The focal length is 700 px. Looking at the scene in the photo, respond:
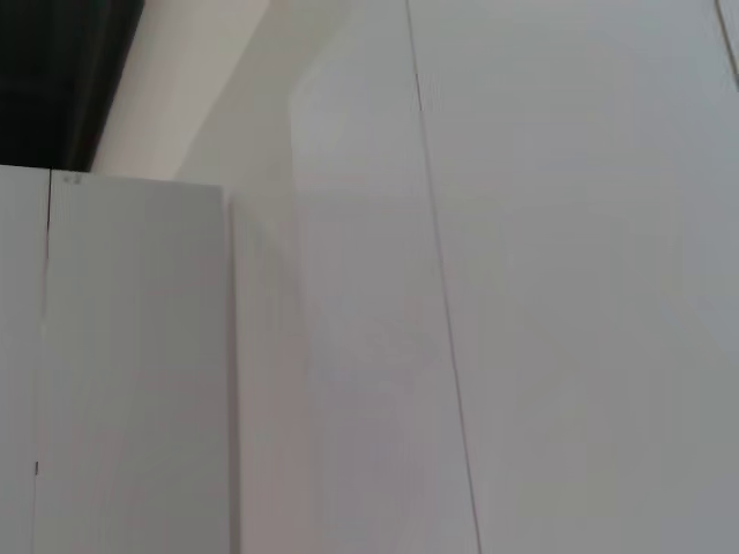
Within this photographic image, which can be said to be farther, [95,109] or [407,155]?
[95,109]

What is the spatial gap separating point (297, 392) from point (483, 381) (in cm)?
51.7

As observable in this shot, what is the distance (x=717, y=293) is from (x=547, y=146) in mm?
222

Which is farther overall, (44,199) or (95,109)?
(95,109)

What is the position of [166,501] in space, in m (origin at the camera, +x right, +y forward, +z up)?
(-0.406, 1.362, -0.430)

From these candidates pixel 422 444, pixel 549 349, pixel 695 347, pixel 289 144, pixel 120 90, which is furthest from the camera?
pixel 120 90

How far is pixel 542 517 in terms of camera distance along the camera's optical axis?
2.057 feet

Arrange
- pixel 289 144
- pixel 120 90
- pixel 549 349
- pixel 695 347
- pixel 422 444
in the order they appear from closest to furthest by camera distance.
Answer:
pixel 695 347, pixel 549 349, pixel 422 444, pixel 289 144, pixel 120 90

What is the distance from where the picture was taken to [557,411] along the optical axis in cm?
61.5

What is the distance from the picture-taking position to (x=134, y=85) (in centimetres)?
286.3

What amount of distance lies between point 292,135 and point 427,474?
26.76 inches

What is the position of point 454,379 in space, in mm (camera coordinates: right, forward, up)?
(84, 760, -109)

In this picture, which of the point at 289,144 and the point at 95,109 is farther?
the point at 95,109

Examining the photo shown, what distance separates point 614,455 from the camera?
55.5 cm

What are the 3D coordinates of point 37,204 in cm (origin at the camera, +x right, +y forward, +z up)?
(-71.4, 148.5, 15.6)

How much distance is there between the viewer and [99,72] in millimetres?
3299

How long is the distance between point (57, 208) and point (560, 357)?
1.236 meters

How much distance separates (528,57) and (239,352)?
96.4 centimetres

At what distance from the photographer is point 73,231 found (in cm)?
149.0

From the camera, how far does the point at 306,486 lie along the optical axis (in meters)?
1.102

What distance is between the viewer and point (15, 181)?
4.881 ft

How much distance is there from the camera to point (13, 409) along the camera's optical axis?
1327 mm

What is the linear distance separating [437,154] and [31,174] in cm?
106.5
